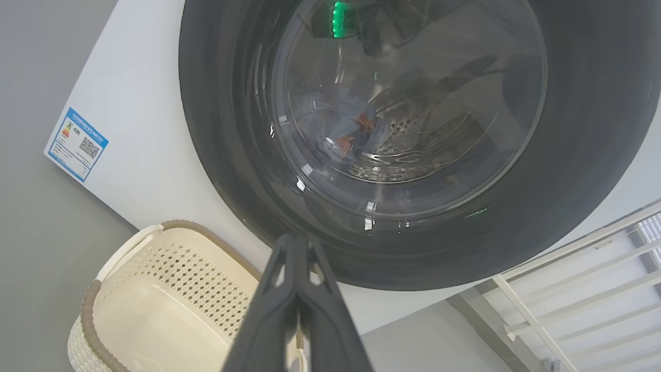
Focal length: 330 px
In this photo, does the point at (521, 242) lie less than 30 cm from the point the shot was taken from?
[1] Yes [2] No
2
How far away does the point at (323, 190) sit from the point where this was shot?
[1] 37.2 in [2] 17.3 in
2
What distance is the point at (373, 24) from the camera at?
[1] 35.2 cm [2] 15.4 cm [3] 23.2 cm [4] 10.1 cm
1
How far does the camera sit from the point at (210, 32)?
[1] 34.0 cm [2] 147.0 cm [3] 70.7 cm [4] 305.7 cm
1
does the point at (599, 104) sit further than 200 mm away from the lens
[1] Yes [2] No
1
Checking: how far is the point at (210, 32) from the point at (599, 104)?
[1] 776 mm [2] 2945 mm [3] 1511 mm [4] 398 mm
4
